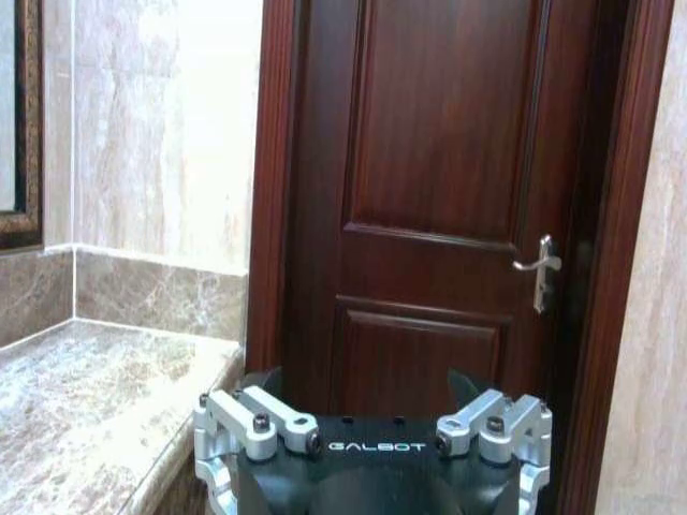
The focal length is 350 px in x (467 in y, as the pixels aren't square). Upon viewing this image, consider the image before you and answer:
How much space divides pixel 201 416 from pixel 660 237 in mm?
944

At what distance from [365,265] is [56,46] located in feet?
2.333

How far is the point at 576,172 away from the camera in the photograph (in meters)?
0.812

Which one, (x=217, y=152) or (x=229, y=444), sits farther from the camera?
(x=217, y=152)

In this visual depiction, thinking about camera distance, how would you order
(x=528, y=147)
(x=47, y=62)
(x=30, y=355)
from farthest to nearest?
1. (x=528, y=147)
2. (x=47, y=62)
3. (x=30, y=355)

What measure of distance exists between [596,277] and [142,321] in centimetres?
96.8

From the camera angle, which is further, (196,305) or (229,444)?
(196,305)

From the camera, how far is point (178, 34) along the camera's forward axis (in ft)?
2.359

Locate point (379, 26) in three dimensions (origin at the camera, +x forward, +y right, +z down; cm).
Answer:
(78.7, 7.6, -39.8)

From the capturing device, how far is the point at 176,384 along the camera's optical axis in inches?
22.93

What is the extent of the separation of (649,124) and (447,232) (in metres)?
0.424

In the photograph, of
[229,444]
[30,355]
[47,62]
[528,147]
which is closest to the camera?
[229,444]

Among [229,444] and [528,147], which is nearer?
[229,444]

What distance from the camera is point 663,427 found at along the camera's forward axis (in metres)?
0.772

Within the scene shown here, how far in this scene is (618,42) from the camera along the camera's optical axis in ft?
2.397

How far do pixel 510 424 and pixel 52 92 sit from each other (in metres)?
0.901

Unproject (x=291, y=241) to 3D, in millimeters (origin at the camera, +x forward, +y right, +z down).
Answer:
(797, -123, -35)

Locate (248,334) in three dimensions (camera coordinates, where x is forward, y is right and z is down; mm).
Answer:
(745, -206, 114)

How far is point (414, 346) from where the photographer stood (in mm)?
856

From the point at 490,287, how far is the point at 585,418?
0.285m

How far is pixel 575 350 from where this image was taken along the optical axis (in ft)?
2.535

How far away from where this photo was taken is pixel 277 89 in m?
0.701

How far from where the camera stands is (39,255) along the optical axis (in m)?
0.658
